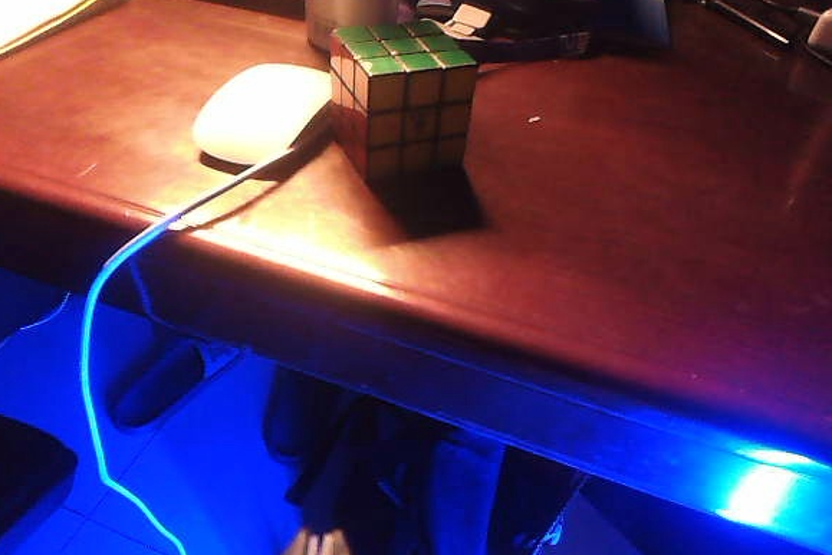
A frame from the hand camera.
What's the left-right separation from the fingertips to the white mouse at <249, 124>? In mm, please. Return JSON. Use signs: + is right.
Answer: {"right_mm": -67}
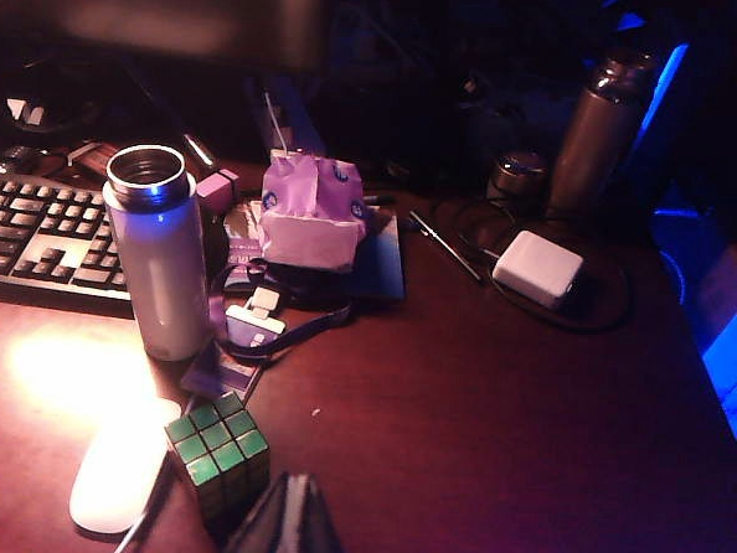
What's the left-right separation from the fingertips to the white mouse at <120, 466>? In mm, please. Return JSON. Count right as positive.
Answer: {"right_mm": -169}
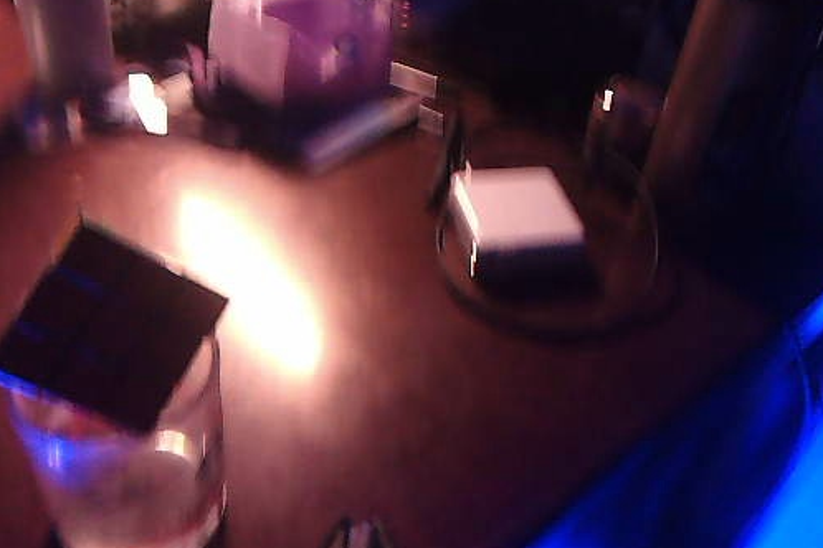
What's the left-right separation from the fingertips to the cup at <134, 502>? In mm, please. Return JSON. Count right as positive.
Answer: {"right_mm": -109}
